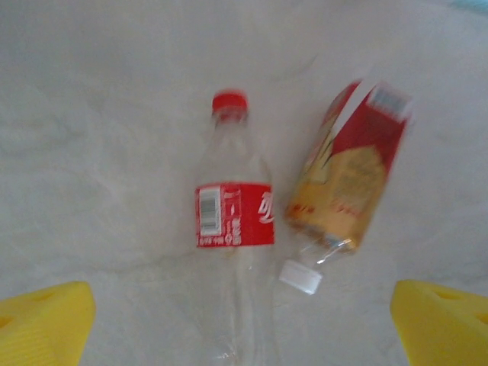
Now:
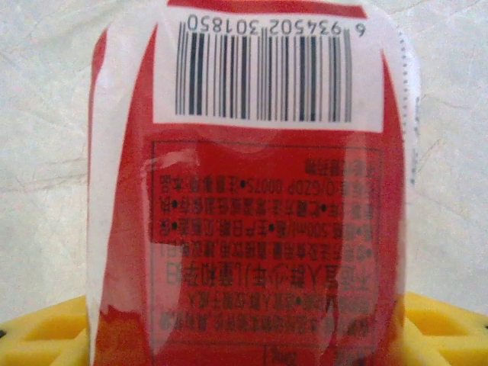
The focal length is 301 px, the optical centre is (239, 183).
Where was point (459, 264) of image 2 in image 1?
[392, 199]
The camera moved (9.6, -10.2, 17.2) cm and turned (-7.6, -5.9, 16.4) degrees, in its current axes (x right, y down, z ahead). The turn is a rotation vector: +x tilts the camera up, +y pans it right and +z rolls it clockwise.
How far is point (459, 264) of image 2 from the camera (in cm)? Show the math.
In image 1: (392, 199)
Lens distortion: small
With the camera's turn undone = (392, 199) rotated by (7.6, 5.9, -16.4) degrees = (427, 107)
Shift in y = 107 - 264 = -157 px
Pixels from centre = 107 - 183 = -76 px
Depth = (focal length * move down - pixels from centre * move ahead) / shift = (301 * (-10.2) - (-76) * 17.2) / (-157) = (-3070.2 - (-1307.2)) / (-157) = -1763 / (-157) = 11.2 cm
